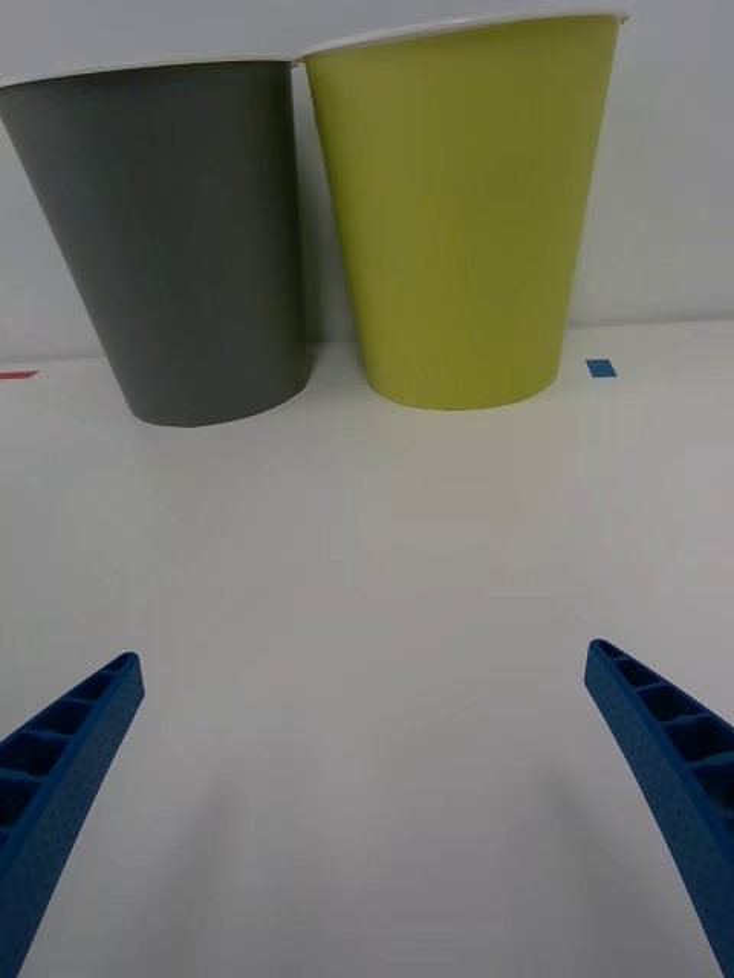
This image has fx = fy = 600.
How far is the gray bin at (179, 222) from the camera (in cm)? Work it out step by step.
Physical span: about 22.9 cm
Opposite edges: (143, 68), (169, 423)
Span in pixels = sqrt((169 - 143)^2 + (423 - 68)^2) = 356 px
Distance = focal length * physical span / span in pixels = 600 * 22.9 / 356 = 38.6 cm
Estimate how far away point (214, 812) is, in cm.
20.3
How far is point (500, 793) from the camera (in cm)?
20.0
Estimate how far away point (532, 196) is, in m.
0.361
